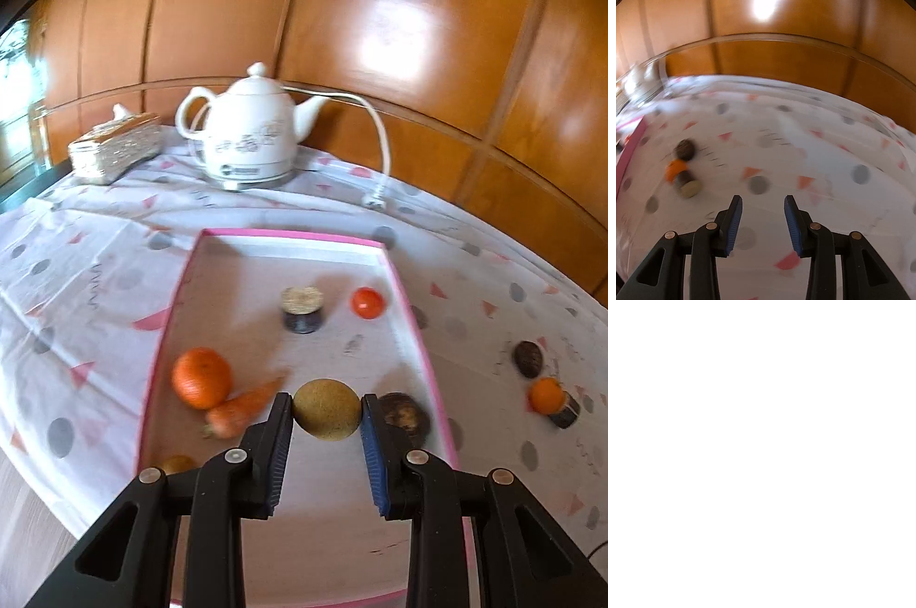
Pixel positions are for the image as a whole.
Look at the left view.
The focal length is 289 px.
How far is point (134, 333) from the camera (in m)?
0.20
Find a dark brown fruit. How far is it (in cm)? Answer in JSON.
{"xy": [405, 414], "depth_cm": 17.2}
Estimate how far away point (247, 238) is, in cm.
26.9
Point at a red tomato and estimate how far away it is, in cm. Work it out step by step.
Position in the image: (366, 303)
Endpoints: (353, 293), (383, 314)
Size in pixels = sqrt((383 - 353)^2 + (314 - 293)^2) = 37 px
Real size ≈ 3.2 cm
Distance = focal length * real size / size in pixels = 289 * 3.2 / 37 = 25.0 cm
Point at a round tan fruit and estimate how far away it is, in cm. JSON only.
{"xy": [327, 417], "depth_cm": 10.5}
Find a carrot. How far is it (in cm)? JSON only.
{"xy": [246, 407], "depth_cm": 16.7}
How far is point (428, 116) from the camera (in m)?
0.36
